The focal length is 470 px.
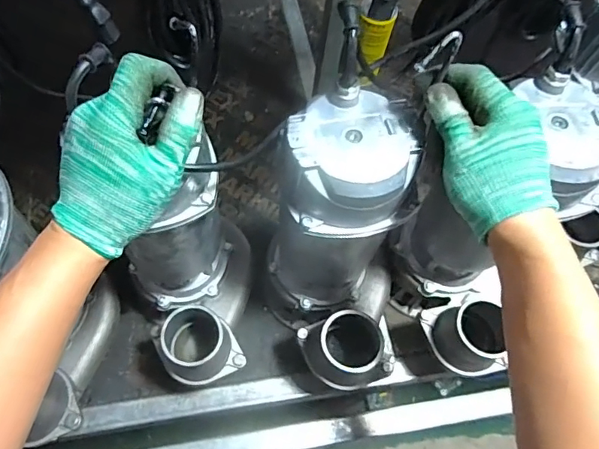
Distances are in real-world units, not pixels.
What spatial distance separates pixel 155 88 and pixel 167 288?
0.37 metres

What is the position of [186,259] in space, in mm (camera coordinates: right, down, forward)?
(-131, 40, 537)

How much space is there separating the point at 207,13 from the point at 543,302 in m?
0.38

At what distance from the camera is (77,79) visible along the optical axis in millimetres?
346

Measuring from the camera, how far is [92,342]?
604mm

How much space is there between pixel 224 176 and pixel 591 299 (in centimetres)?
61.2

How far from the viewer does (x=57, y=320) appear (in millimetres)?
304

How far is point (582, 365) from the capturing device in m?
0.33

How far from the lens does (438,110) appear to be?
386mm

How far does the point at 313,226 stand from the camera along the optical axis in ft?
1.43

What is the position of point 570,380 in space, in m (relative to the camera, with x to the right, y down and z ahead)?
(0.178, 0.103, 0.327)

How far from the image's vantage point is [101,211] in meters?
0.31

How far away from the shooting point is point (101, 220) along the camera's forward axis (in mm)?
316

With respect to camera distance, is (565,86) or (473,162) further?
(565,86)

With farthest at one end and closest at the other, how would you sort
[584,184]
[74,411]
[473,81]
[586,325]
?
[74,411], [584,184], [473,81], [586,325]

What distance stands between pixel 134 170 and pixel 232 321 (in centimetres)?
37.8

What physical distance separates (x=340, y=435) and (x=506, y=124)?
0.48 metres

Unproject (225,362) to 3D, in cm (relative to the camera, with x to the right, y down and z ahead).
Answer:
(-9.3, 17.2, 58.8)

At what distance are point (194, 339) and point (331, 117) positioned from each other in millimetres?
379

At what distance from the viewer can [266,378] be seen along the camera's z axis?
2.249ft

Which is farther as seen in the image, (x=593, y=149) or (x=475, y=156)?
(x=593, y=149)

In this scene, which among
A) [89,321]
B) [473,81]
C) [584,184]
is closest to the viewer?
[473,81]

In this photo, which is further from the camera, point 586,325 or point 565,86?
point 565,86
